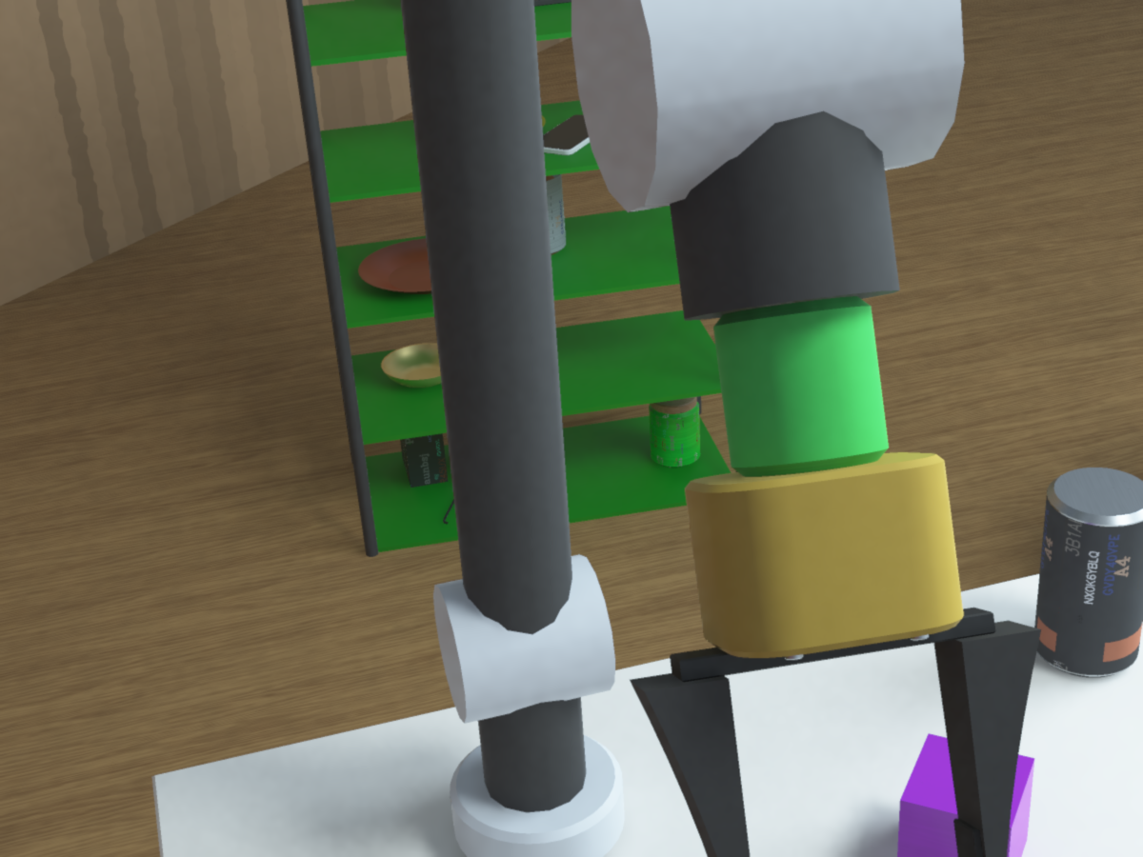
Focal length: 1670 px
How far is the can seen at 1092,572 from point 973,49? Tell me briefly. That's roughly 12.6 feet.
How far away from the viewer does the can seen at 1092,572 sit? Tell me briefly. Close to 3.4 feet.
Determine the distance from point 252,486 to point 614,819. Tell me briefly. They're about 6.2 feet apart.
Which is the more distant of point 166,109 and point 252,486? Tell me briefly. The more distant is point 166,109.
